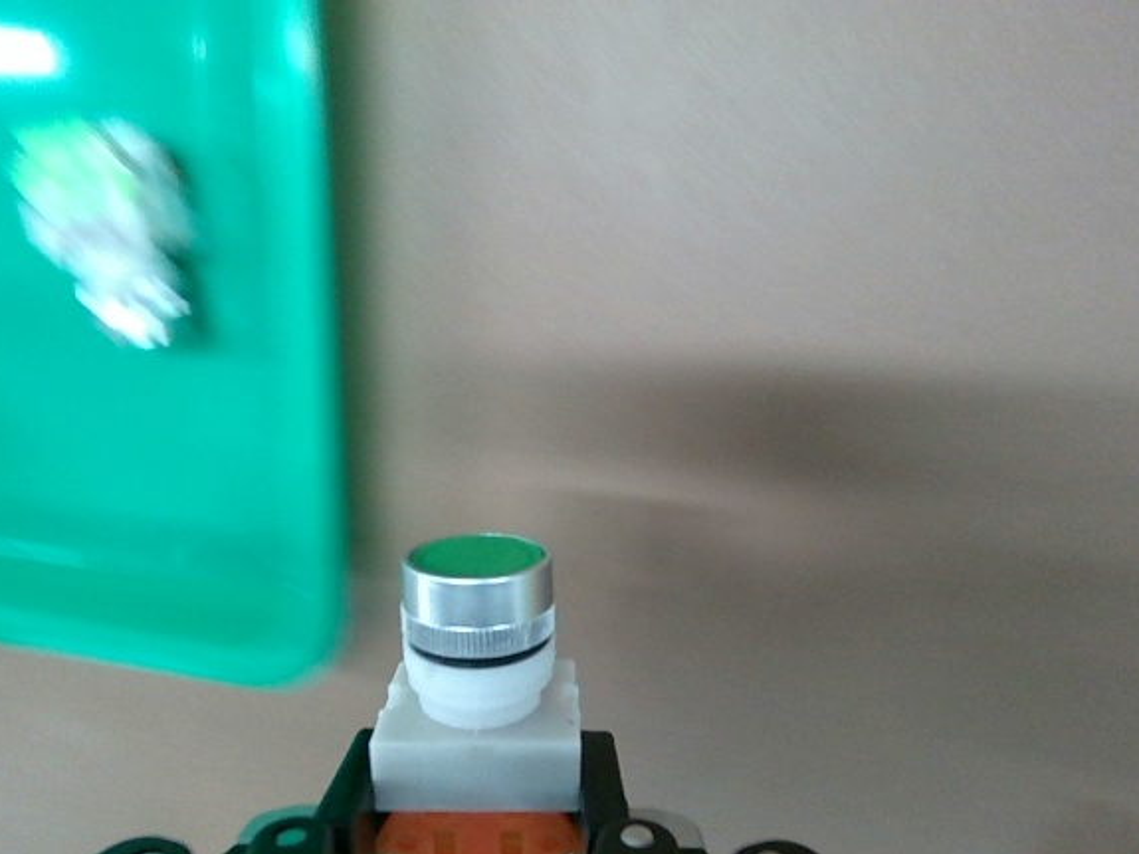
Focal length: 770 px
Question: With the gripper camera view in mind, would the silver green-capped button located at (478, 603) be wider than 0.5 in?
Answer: Yes.

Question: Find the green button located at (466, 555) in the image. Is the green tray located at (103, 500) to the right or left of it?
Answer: Left.

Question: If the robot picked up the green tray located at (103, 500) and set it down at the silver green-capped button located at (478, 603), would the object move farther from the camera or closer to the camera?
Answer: Closer.

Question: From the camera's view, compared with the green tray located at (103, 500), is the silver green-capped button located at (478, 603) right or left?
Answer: Right.

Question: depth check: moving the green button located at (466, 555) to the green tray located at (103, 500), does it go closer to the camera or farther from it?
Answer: Farther.

